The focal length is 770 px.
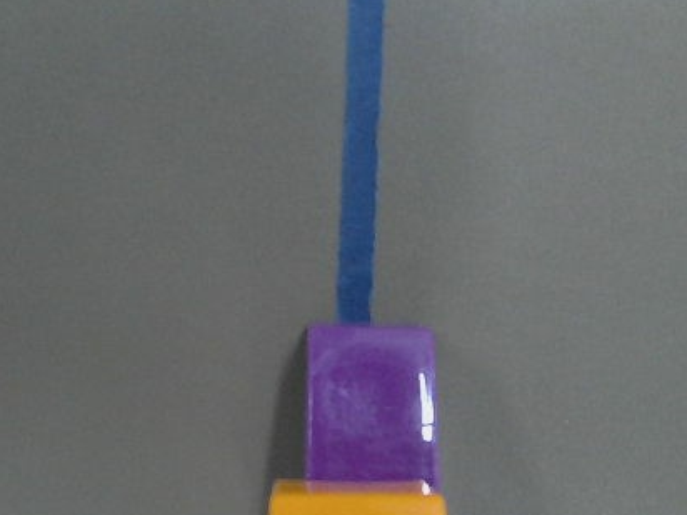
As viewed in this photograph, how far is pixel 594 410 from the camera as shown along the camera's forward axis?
0.216 meters

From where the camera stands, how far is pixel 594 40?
217mm

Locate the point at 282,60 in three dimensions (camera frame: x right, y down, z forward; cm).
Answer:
(-1.7, -5.4, 21.3)

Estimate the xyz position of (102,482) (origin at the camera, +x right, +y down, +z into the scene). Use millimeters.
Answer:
(-67, 63, 210)

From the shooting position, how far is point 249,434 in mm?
212

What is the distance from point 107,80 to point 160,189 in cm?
3.3

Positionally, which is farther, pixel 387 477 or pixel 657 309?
pixel 657 309

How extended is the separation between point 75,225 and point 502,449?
0.438 feet

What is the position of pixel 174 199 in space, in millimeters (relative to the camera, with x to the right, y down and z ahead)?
(-47, -16, 211)

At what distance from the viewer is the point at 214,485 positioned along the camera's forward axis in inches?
8.31

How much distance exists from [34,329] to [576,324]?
150mm

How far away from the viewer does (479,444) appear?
8.43 inches

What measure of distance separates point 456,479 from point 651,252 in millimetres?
82

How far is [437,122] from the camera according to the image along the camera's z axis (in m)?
0.215

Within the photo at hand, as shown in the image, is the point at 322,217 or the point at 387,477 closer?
the point at 387,477

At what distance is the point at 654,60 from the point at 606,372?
0.281 ft

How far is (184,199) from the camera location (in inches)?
8.33

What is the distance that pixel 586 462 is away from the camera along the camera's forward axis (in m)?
0.215

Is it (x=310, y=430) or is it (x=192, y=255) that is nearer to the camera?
(x=310, y=430)

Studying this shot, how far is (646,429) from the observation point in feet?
0.709

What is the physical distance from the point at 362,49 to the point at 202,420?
112mm
